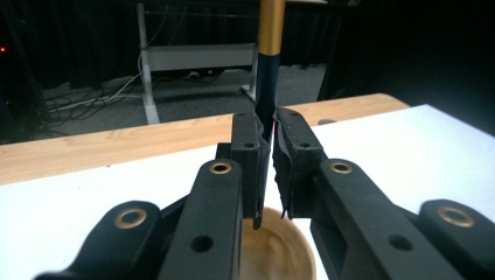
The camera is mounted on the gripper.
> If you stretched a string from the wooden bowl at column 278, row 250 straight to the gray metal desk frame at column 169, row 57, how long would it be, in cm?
approx. 160.8 cm
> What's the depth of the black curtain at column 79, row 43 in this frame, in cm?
approx. 143.2 cm
